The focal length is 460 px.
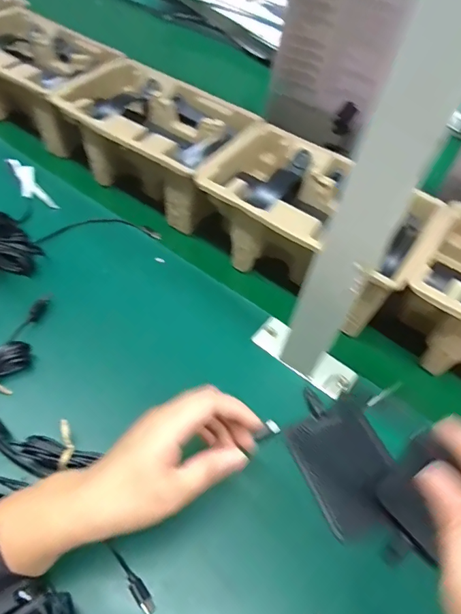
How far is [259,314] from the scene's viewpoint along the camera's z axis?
54.3 centimetres

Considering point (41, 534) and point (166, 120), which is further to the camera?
point (166, 120)

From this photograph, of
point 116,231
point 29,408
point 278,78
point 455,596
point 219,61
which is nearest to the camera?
point 455,596

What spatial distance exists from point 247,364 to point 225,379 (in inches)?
1.26

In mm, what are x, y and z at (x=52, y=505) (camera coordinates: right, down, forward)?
(-113, 126, 294)

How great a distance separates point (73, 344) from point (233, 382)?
19.1 cm

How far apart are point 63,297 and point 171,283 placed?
11.9 centimetres

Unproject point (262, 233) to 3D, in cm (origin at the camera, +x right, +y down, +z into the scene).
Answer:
(3.3, -7.8, 47.5)

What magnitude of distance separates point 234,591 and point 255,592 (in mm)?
18

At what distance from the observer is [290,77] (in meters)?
0.606

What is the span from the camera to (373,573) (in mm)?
409

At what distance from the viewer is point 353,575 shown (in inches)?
16.21

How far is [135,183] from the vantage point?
61.5cm

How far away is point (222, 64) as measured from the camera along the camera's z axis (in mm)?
1020

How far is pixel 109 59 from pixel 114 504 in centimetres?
55.6

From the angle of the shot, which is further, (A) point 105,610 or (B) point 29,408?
(B) point 29,408

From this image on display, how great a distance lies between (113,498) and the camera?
0.292 meters

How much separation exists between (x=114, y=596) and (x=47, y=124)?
0.550 meters

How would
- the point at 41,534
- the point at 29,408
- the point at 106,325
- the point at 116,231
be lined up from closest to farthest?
the point at 41,534 → the point at 29,408 → the point at 106,325 → the point at 116,231

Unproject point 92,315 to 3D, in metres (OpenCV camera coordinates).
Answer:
(-0.149, 0.009, 0.486)

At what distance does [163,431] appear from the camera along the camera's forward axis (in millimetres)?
308

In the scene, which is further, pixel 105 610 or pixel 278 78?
pixel 278 78

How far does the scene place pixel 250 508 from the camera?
1.424 feet
